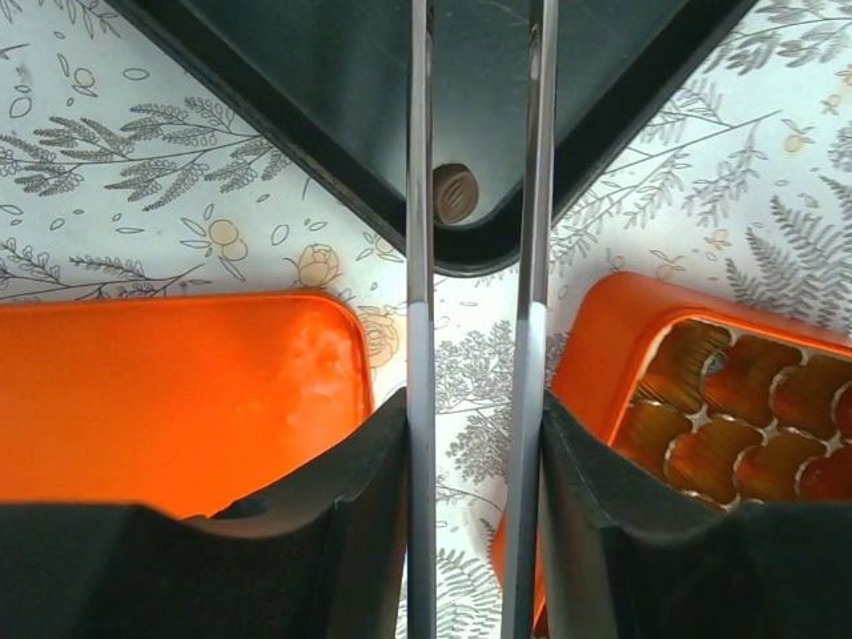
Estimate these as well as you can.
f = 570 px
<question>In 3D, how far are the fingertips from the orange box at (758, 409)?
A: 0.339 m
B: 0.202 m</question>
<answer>B</answer>
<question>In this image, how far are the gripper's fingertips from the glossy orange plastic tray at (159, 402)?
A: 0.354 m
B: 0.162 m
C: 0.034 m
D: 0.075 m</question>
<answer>B</answer>
